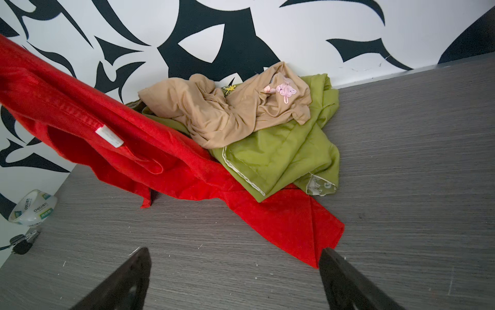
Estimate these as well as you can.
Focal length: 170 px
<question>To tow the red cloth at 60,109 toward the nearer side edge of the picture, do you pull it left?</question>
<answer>yes</answer>
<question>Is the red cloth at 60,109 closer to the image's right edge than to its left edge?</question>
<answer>no</answer>
